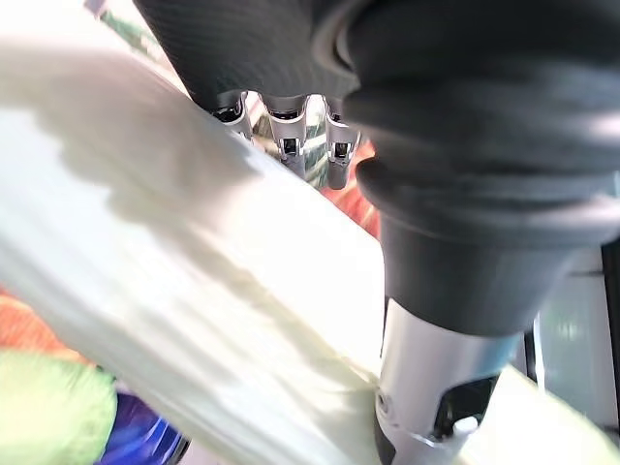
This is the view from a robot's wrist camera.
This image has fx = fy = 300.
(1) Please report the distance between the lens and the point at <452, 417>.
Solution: about 72 millimetres
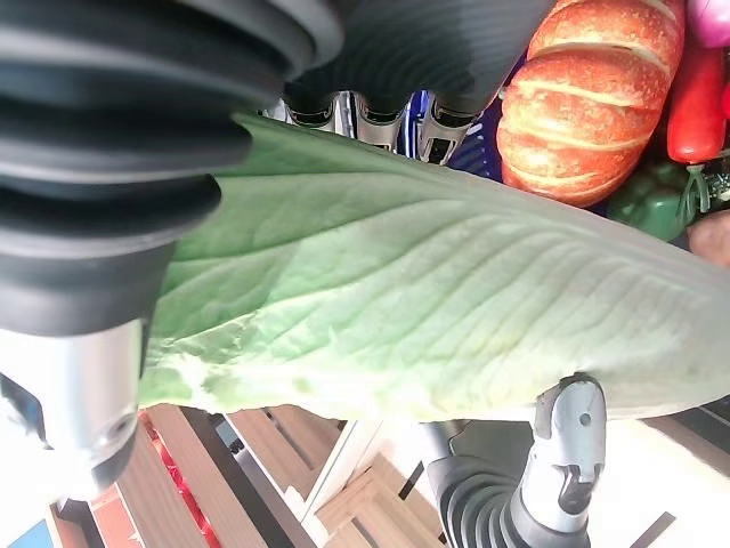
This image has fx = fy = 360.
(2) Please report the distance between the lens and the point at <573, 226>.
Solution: about 119 millimetres
